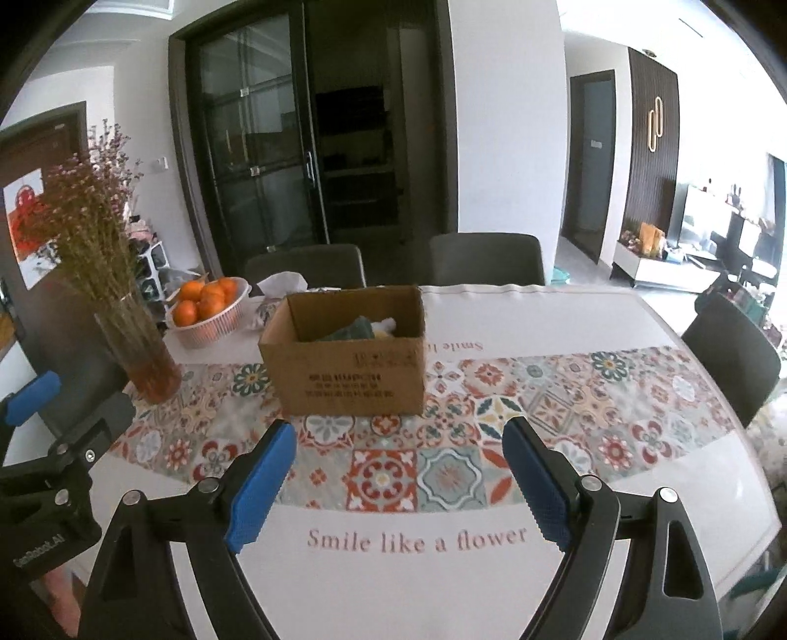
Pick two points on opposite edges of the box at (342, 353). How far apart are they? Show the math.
Real span ~ 20.2 cm
Opposite edges: (340, 291), (344, 414)
Apparent span = sqrt((344 - 340)**2 + (414 - 291)**2) = 123 px
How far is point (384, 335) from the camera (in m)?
0.49
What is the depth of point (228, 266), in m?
1.74
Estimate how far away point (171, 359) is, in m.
0.53
